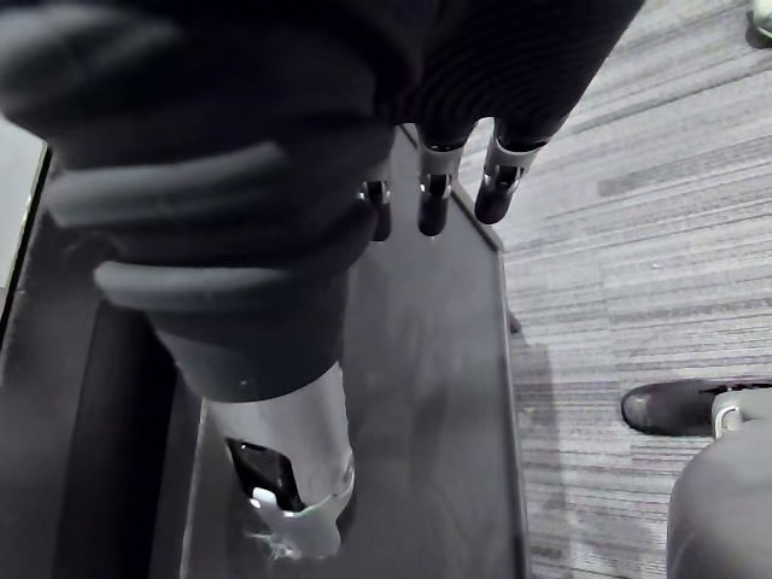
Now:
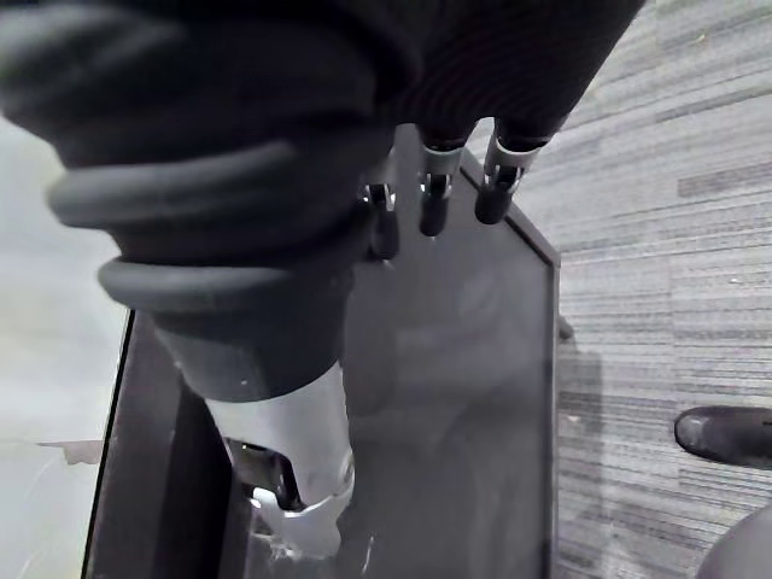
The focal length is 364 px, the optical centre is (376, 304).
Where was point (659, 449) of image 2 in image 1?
[610, 429]
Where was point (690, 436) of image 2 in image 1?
[636, 414]
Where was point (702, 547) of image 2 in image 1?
[662, 519]
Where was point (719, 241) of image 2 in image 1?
[638, 233]
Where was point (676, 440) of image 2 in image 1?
[624, 419]
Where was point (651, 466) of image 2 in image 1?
[605, 446]
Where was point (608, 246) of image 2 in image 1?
[543, 245]
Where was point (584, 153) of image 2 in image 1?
hidden
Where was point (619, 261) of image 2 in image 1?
[555, 257]
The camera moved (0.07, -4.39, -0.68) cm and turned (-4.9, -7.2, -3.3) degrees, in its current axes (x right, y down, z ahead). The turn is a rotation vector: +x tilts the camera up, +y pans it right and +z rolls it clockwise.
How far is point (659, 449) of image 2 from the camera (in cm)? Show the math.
In image 1: (610, 429)
Lens distortion: small
With the camera's turn undone = (610, 429) rotated by (4.9, 7.2, 3.3) degrees = (665, 420)
Disparity in y = 420 - 449 = -29 px
Pixels from centre = 420 - 304 = 116 px
Depth = (focal length * move down - pixels from centre * move ahead) / disparity = (364 * (-4.39) - 116 * (-0.68)) / (-29) = (-1597.96 - (-78.88)) / (-29) = -1519.08 / (-29) = 52.4 cm
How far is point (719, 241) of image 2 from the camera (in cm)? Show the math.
In image 1: (638, 233)
Lens distortion: small
With the camera's turn undone = (638, 233) rotated by (4.9, 7.2, 3.3) degrees = (727, 209)
Disparity in y = 209 - 241 = -32 px
Pixels from centre = 209 - 304 = -95 px
Depth = (focal length * move down - pixels from centre * move ahead) / disparity = (364 * (-4.39) - (-95) * (-0.68)) / (-32) = (-1597.96 - 64.6) / (-32) = -1662.56 / (-32) = 52.0 cm
